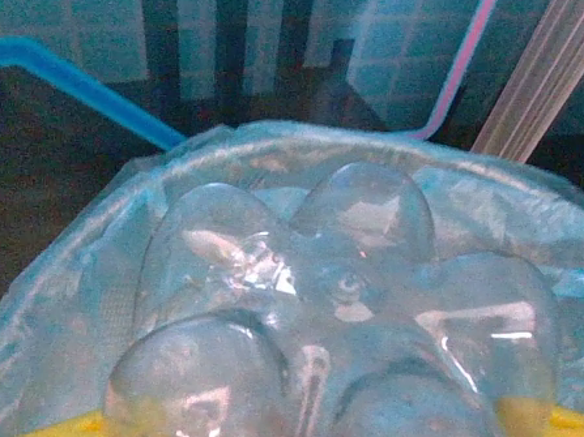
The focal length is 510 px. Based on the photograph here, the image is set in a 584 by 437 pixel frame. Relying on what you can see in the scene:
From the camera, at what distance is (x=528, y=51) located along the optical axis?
41.8 cm

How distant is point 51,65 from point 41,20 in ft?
0.09

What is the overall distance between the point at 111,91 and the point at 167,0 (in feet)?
0.23

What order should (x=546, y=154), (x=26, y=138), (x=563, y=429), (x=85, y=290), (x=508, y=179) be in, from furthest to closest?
(x=546, y=154) > (x=26, y=138) > (x=508, y=179) > (x=85, y=290) > (x=563, y=429)

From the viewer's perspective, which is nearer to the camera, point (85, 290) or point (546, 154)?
point (85, 290)

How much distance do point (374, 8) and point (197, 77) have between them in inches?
5.04

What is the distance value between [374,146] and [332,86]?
175 millimetres

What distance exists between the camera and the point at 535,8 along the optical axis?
0.40 metres

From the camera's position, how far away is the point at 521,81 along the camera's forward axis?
43.5 centimetres

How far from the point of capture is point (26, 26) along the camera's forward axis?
11.28 inches

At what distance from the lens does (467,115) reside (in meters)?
0.47

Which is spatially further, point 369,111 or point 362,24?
point 369,111

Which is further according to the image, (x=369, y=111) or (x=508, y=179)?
(x=369, y=111)

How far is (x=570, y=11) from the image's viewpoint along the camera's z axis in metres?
0.38

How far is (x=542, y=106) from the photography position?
0.44m

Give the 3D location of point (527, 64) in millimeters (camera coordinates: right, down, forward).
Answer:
(199, -130, 424)

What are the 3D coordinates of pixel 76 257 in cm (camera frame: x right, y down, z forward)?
(-7.2, 1.3, 17.4)

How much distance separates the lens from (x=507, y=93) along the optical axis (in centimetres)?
45.0

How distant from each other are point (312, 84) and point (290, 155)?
0.18 m

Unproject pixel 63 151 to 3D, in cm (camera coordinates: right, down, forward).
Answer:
(-15.4, -4.5, 35.3)

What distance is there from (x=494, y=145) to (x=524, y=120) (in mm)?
40

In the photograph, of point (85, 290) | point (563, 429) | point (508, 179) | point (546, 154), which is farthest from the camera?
point (546, 154)

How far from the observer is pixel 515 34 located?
40.8 centimetres
